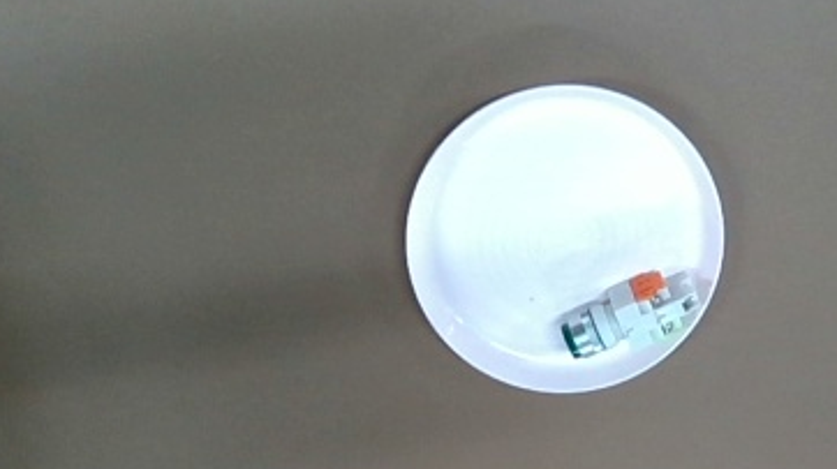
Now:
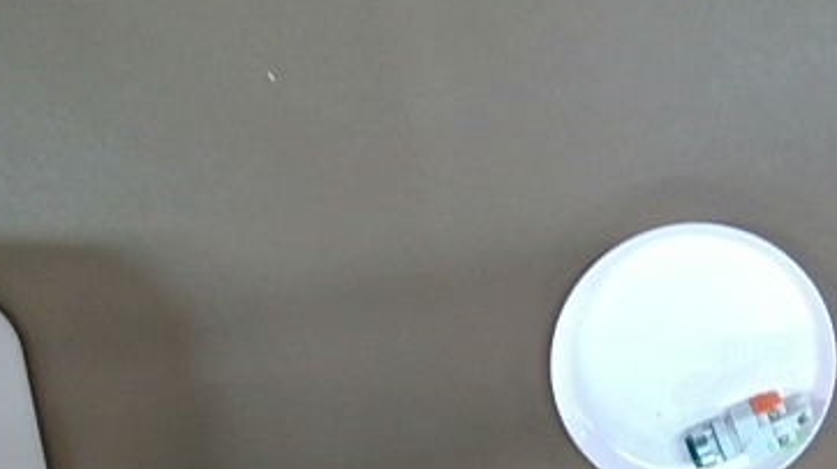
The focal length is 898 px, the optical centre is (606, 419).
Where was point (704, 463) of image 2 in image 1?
[581, 352]
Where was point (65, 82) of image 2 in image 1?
out of view
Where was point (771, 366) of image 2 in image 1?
[652, 243]
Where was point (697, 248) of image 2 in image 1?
[567, 111]
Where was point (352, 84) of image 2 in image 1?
out of view
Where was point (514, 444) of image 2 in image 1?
[370, 337]
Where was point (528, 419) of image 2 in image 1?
[384, 309]
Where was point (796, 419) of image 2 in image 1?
[681, 305]
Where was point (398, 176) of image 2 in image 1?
[199, 22]
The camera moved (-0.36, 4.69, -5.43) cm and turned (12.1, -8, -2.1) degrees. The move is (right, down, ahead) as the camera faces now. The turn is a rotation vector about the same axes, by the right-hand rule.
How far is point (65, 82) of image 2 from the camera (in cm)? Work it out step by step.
In image 1: out of view, so can't triangulate
Estimated depth ≈ 55.7 cm
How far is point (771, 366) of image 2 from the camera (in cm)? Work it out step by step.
In image 1: (652, 243)
Lens distortion: small
Without the rotation = (652, 243) rotated by (-12.1, 8, 2.1) degrees = (781, 438)
Shift in y = 438 - 366 = 72 px
Pixels from centre = 438 - 419 = 19 px
Depth = (focal length * move down - pixels from centre * move ahead) / shift = (898 * 4.69 - 19 * (-5.43)) / 72 = (4211.62 - (-103.17)) / 72 = 4314.79 / 72 = 59.9 cm
